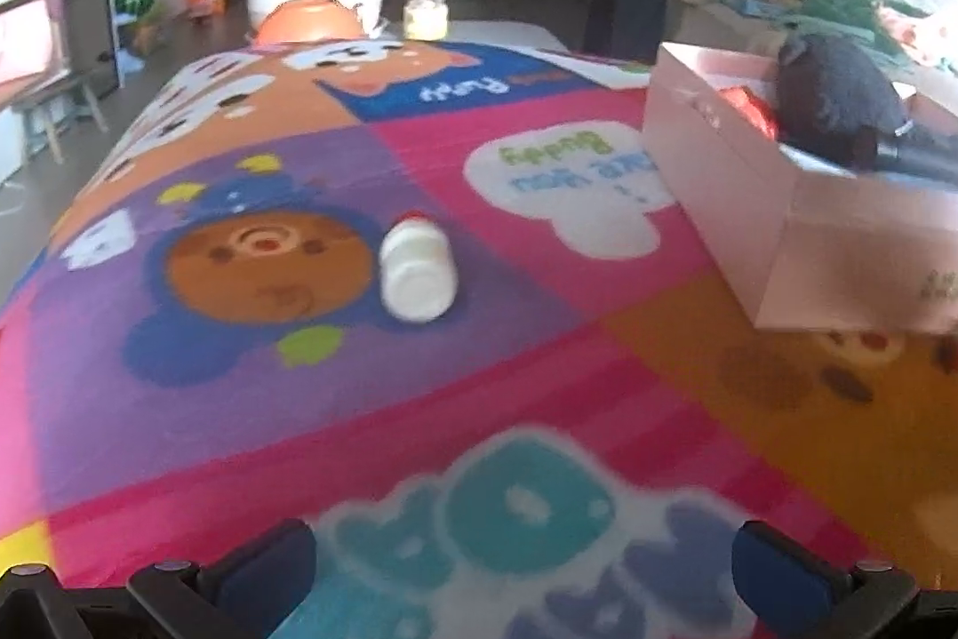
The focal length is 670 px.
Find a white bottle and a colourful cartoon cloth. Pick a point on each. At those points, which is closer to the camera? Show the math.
White bottle: at (417, 269), depth ≈ 22.7 cm
Colourful cartoon cloth: at (305, 418), depth ≈ 19.2 cm
Depths: 19.2 < 22.7
Answer: colourful cartoon cloth
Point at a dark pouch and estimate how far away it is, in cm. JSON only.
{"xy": [839, 103], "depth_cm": 29.6}
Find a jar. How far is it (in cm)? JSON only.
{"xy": [426, 2], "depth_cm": 107.1}
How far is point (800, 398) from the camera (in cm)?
22.3
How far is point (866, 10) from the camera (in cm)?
125.8
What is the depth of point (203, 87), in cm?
45.8
